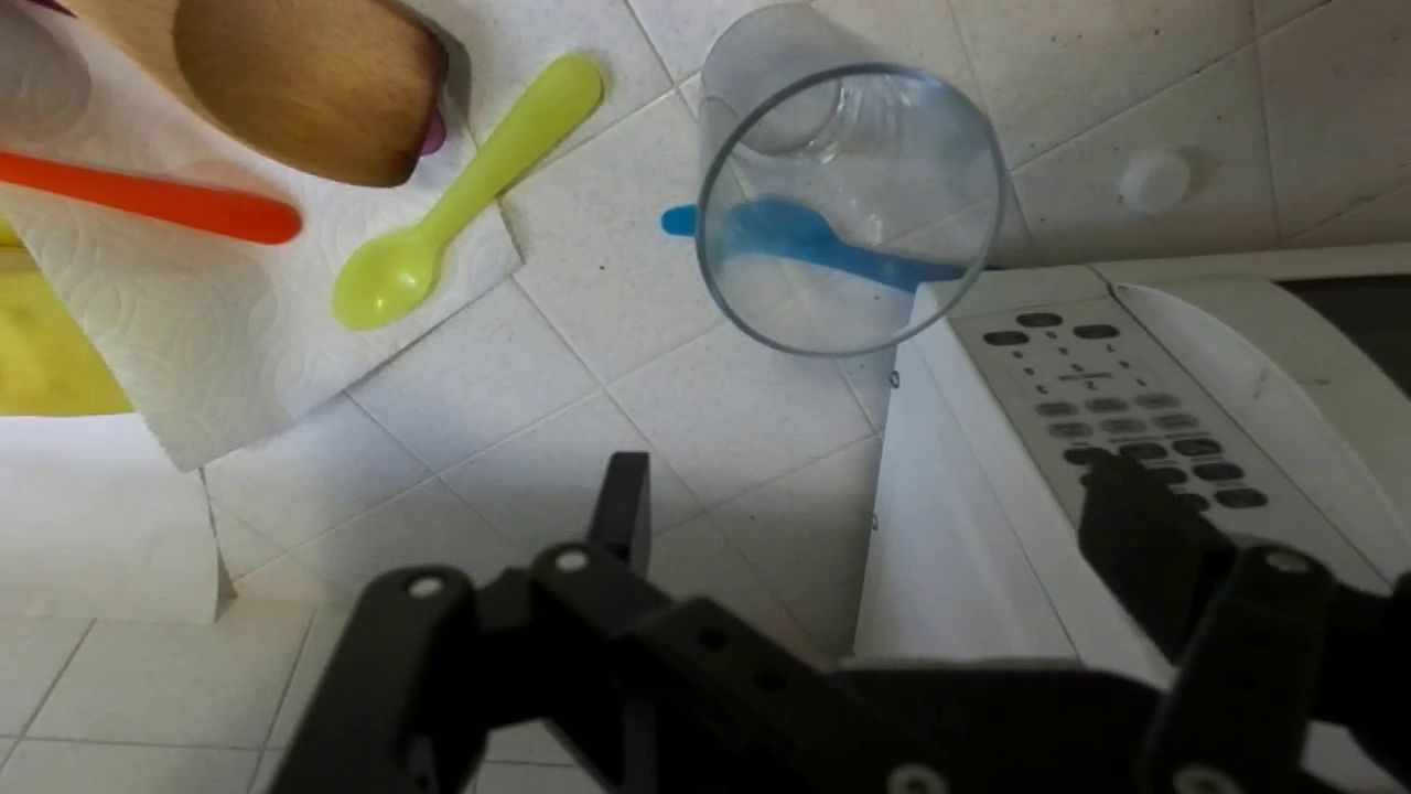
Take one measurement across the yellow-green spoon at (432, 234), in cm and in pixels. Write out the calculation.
Real size ~ 15.8 cm
Opposite edges: (341, 322), (599, 75)
Apparent size = sqrt((599 - 341)**2 + (322 - 75)**2) = 357 px
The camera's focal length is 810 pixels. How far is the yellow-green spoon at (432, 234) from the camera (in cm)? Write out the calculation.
Depth = focal length * real size / apparent size = 810 * 15.8 / 357 = 35.8 cm
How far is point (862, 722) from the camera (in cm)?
7.6
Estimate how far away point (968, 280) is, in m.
0.239
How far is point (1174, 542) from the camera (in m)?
0.128
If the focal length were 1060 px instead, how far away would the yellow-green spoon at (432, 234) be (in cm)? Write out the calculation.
Depth = focal length * real size / apparent size = 1060 * 15.8 / 357 = 46.9 cm
